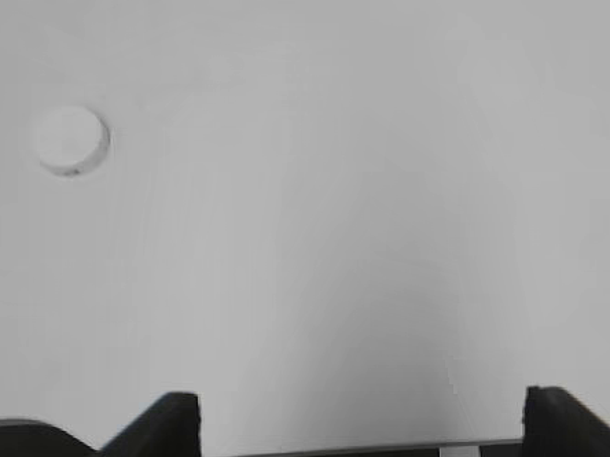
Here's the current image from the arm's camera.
How far back from the lens is the cap? Give it in millimetres. -> About 357 millimetres.
Find the true width of the cap. Give it in millimetres. -> The cap: about 39 millimetres.
